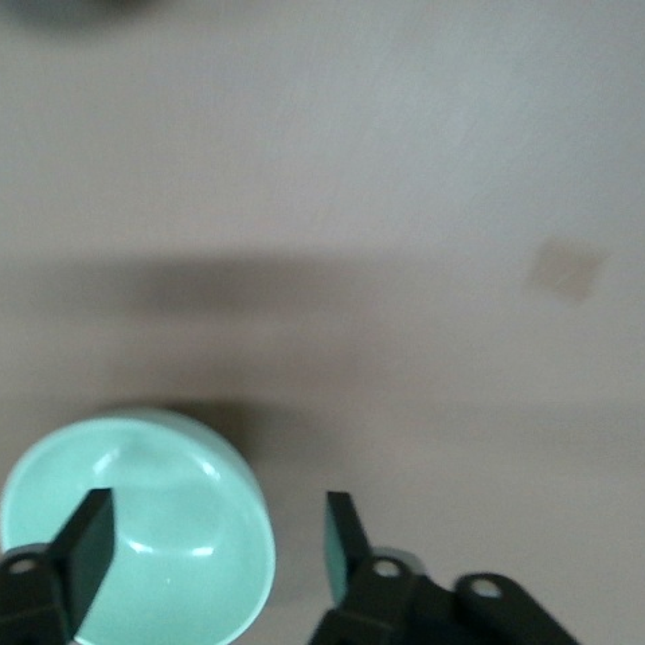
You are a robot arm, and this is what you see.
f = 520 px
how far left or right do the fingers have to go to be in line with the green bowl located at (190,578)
left 25 millimeters

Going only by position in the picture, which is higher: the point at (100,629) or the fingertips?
the fingertips

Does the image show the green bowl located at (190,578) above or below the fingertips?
below

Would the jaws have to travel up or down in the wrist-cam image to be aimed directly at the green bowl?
down

